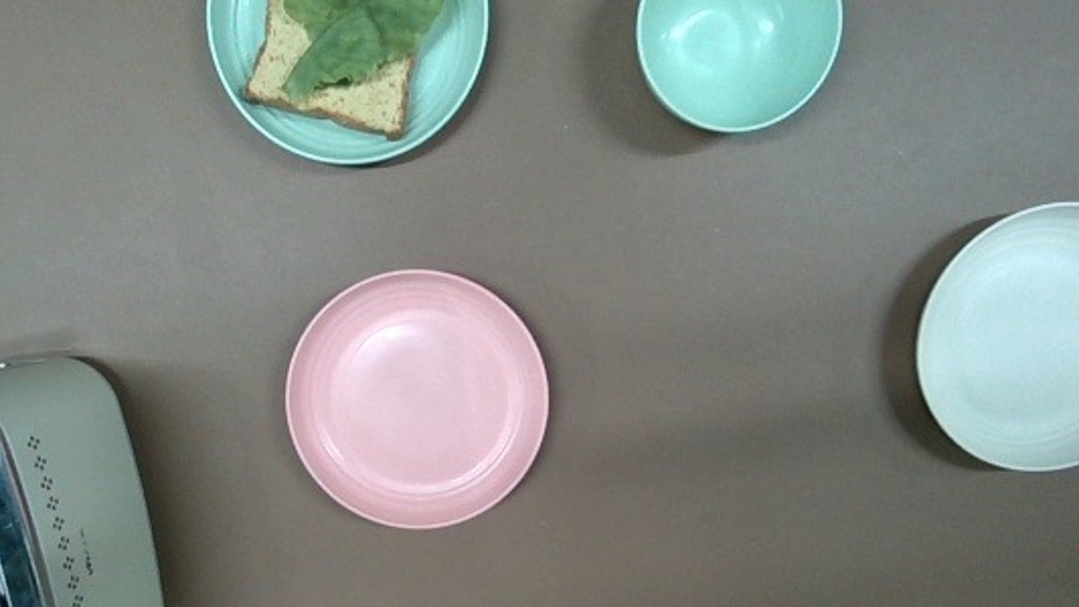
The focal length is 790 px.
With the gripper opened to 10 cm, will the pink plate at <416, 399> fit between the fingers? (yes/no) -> No.
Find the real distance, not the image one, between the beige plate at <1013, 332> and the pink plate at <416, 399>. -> Roughly 44.9 cm.
